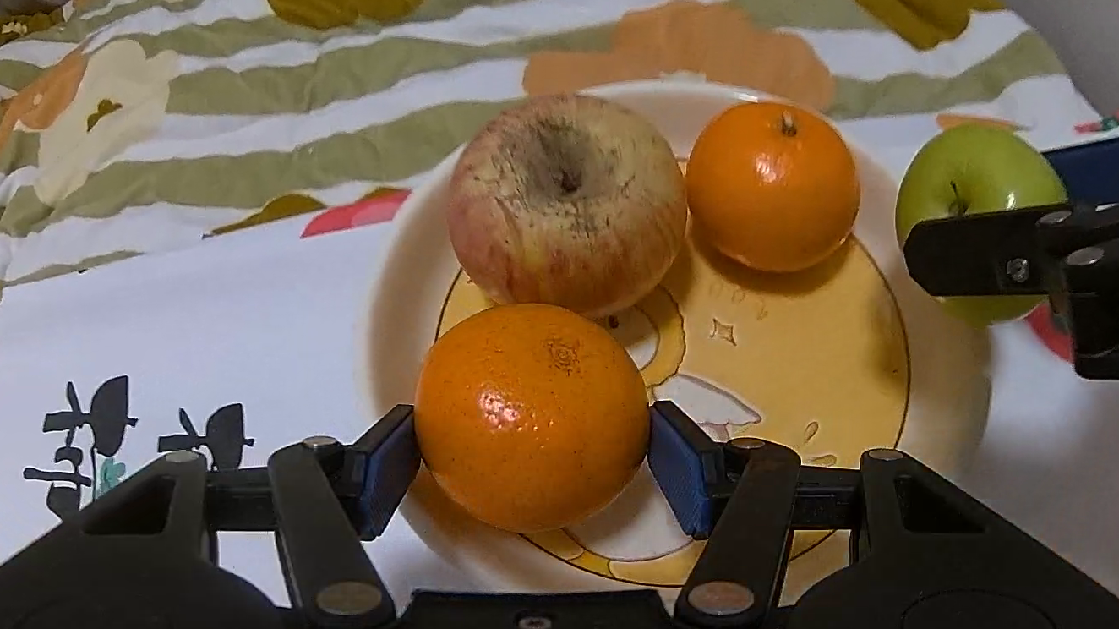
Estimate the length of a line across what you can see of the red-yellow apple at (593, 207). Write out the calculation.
Physical size ≈ 7.1 cm
Edges: (448, 184), (686, 222)
Apparent size = √((686 - 448)² + (222 - 184)²) = 241 px
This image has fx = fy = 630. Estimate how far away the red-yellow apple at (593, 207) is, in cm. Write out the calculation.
Depth = focal length × physical size / apparent size = 630 × 7.1 / 241 = 18.6 cm
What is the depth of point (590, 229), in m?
0.168
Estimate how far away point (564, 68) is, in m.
0.575
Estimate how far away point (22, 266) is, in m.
0.565
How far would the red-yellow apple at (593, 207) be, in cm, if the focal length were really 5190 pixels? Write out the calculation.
Depth = focal length × physical size / apparent size = 5190 × 7.1 / 241 = 152.9 cm
